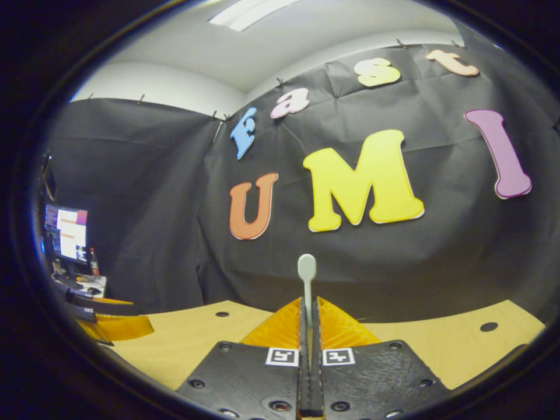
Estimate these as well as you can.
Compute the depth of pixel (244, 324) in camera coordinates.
Pixel (244, 324) is at a depth of 19.7 inches.
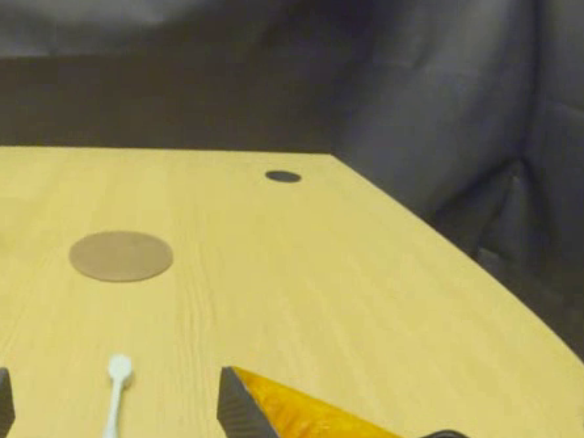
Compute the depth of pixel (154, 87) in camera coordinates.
Pixel (154, 87) is at a depth of 24.0 inches.
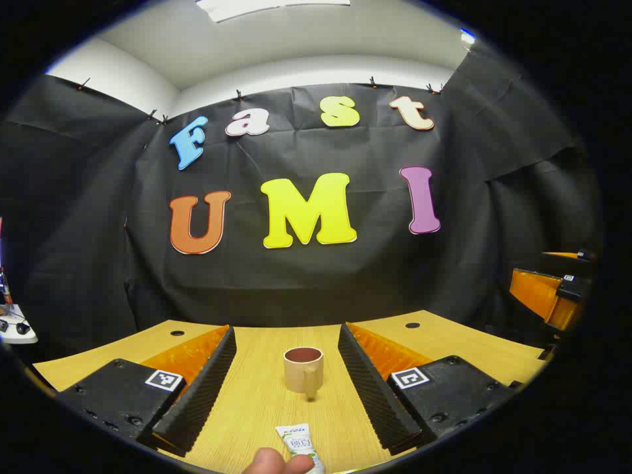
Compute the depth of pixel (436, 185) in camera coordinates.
Pixel (436, 185) is at a depth of 30.5 inches.
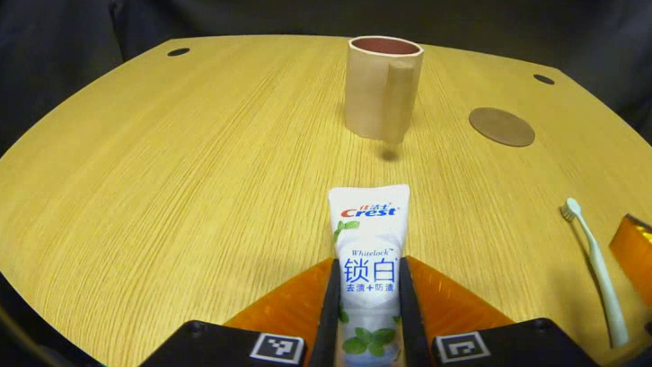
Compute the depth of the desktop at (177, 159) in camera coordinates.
The desktop at (177, 159) is at a depth of 9.6 inches.
